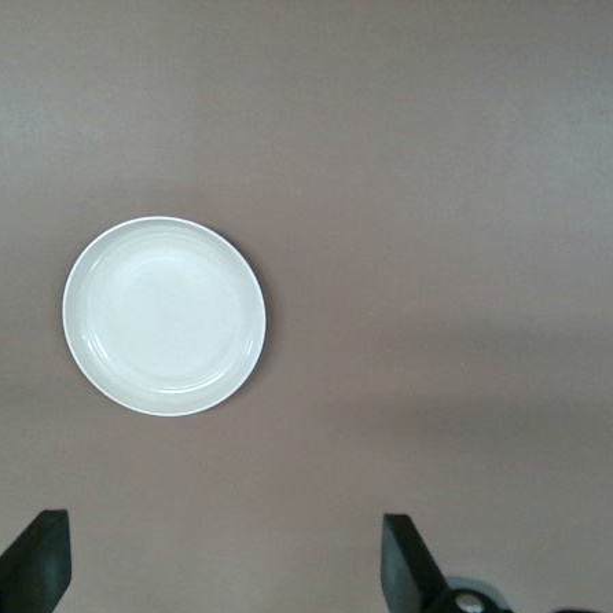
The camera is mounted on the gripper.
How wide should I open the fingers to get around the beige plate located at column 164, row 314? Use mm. roughly 200mm
